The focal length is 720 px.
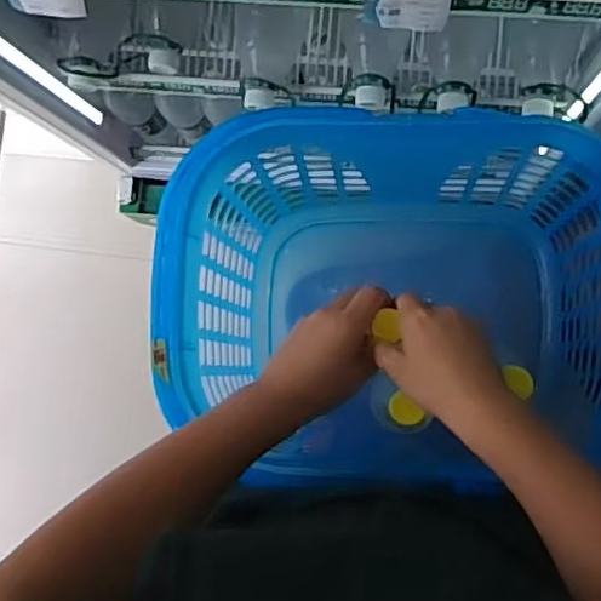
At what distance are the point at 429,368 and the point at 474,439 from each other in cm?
6.0

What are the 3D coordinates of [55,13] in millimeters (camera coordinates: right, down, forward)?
(-206, -241, 617)

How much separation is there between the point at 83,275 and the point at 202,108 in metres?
0.79

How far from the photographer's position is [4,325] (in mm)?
1517

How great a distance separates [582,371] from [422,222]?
236mm

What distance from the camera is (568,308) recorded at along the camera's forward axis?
74.6cm

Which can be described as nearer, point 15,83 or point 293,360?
point 293,360

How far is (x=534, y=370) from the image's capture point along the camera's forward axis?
2.595 ft

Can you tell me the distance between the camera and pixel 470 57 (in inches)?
30.58

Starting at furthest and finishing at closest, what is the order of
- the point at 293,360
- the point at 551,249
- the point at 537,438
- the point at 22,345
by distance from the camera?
1. the point at 22,345
2. the point at 551,249
3. the point at 293,360
4. the point at 537,438

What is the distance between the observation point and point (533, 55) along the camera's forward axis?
0.76 m

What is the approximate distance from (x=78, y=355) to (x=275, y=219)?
992 millimetres

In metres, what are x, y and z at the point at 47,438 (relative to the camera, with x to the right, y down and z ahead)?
(-0.549, 0.300, 1.600)

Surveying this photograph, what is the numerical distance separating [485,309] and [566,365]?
4.50 inches

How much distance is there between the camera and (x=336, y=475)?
0.57 m

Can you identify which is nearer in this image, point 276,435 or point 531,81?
point 276,435

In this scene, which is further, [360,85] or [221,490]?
[360,85]

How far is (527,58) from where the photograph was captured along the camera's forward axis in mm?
765

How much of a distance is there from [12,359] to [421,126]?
47.02 inches

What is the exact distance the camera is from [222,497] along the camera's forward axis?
0.48m

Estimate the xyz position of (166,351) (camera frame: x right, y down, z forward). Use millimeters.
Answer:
(-108, 42, 588)

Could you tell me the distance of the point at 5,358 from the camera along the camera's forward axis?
1524 millimetres

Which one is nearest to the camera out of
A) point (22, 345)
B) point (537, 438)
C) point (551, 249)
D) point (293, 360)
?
point (537, 438)
